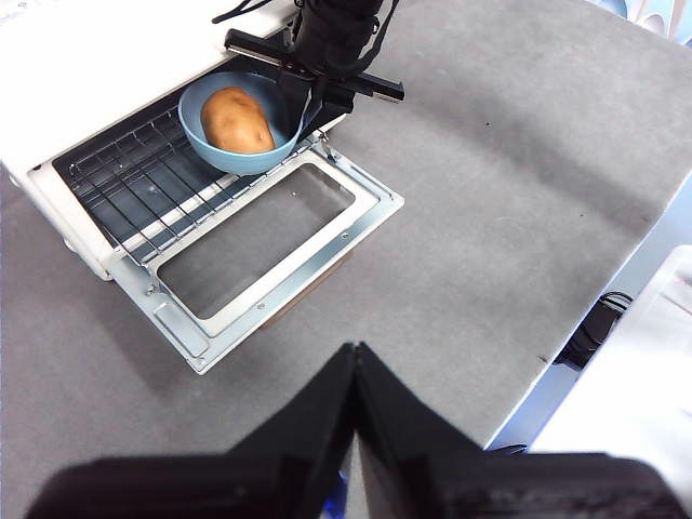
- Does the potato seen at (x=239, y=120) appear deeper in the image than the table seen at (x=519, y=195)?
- no
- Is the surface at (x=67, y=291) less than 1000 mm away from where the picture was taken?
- yes
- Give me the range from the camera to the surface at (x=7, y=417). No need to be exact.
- Close to 476 mm.
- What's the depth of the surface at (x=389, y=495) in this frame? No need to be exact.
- That's 80 mm.
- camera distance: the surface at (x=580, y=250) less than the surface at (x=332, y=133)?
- yes
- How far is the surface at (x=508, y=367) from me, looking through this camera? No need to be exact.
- 515 mm or so.
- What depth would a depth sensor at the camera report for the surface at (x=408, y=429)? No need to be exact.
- Approximately 85 mm.
